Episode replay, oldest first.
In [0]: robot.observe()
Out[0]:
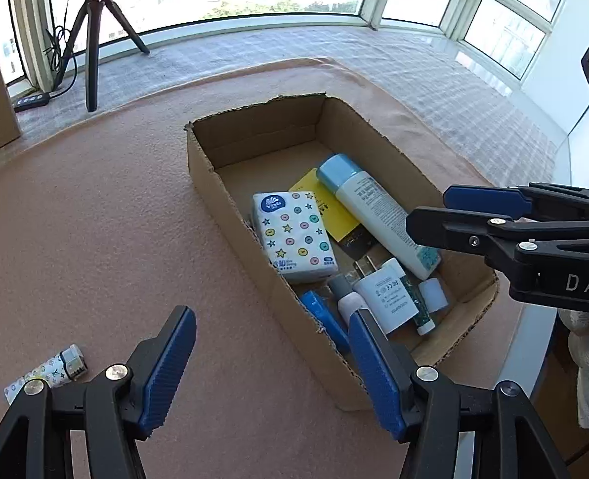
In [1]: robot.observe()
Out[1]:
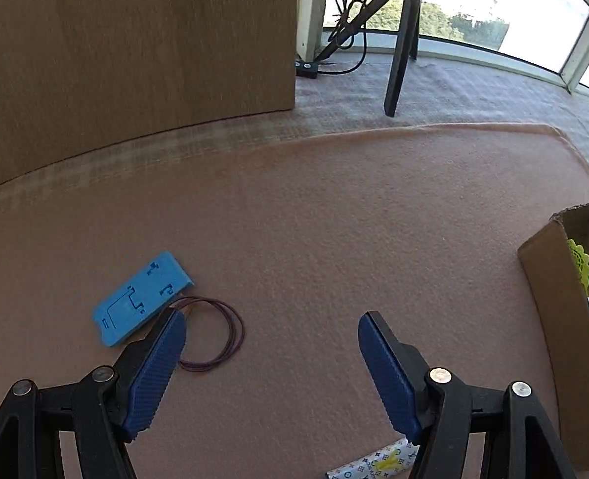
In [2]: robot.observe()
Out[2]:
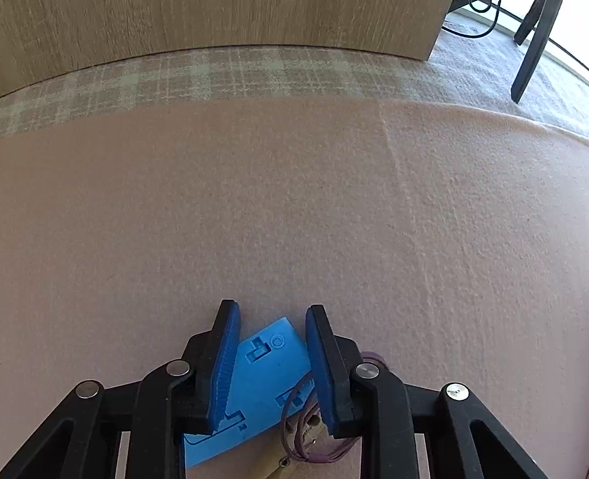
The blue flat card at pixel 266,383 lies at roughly 11 centimeters from the camera.
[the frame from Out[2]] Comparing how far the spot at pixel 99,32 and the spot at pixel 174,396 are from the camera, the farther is the spot at pixel 99,32.
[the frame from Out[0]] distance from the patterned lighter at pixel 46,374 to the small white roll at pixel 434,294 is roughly 32 centimeters
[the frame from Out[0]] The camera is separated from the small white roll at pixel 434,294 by 25 centimeters.
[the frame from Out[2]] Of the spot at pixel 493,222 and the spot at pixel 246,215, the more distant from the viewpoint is the spot at pixel 493,222.
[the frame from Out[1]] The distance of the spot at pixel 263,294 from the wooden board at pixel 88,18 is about 28 centimeters.
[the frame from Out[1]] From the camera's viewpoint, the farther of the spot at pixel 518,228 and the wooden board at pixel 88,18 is the spot at pixel 518,228.
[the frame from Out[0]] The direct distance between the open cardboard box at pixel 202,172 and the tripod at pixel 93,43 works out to 28 centimeters.
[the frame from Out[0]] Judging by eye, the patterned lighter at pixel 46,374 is 15 centimeters from the camera.
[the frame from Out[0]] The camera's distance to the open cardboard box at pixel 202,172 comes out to 23 centimeters.
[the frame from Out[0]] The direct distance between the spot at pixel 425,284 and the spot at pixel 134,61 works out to 54 centimeters.
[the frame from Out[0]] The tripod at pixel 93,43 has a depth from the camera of 27 centimeters.
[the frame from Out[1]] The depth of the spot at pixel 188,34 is 21 centimeters.
